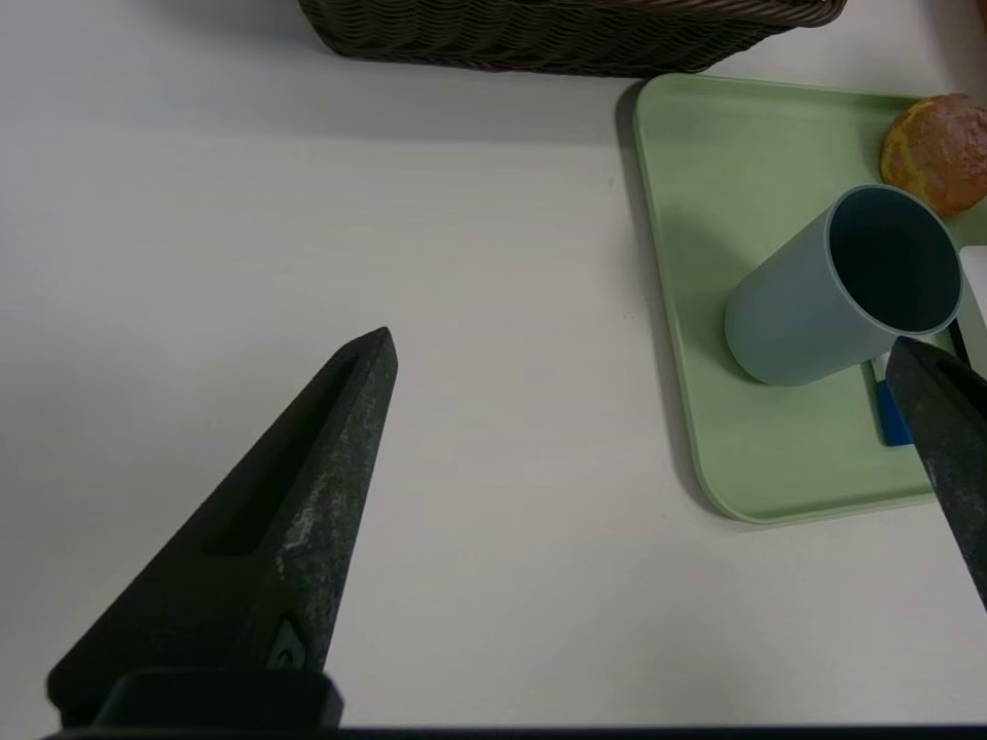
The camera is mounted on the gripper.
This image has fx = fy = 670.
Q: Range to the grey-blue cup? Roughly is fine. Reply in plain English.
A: About 27 cm from the camera.
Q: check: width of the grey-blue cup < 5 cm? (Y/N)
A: N
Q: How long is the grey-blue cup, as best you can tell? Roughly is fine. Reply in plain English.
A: 11 cm.
